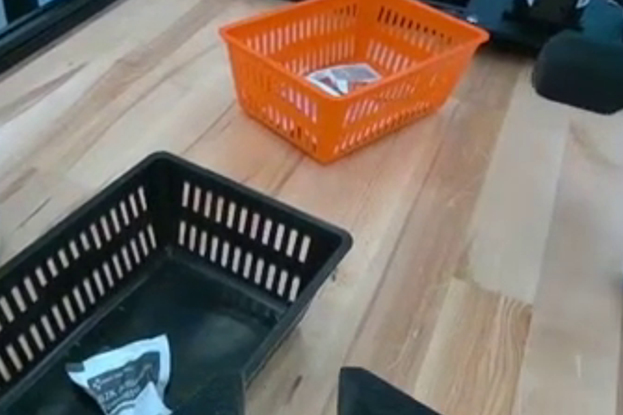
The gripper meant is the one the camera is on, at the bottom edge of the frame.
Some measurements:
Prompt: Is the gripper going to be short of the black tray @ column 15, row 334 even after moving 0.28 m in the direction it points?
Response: no

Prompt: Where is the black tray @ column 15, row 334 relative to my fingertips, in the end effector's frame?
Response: 110 mm left / 52 mm down / 147 mm forward

